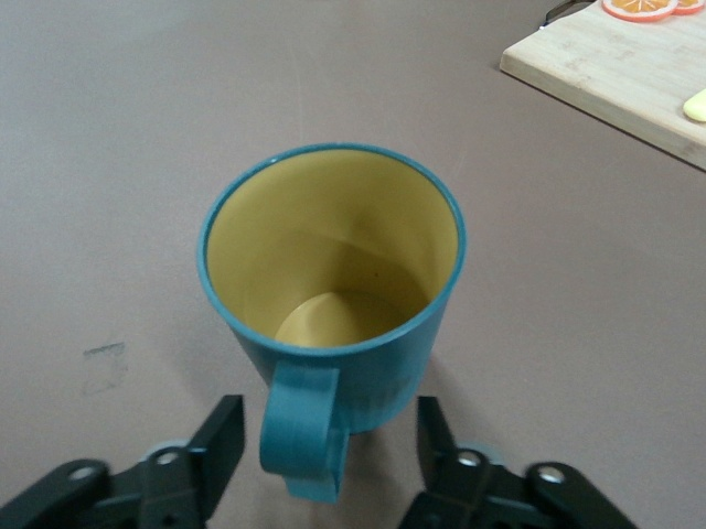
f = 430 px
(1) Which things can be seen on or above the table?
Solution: Mug, cutting board, orange slices, part of a pale yellow object, black gripper fingers
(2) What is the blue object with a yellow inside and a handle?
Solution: It is a mug.
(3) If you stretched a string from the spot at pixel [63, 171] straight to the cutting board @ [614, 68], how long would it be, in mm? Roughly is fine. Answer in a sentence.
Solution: The vector from the spot at pixel [63, 171] to the cutting board @ [614, 68] has a length of 411 millimetres.
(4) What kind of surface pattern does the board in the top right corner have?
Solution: Pale wood grain
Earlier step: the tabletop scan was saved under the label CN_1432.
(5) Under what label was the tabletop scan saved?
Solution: The tabletop scan was saved under the label CN_1432.
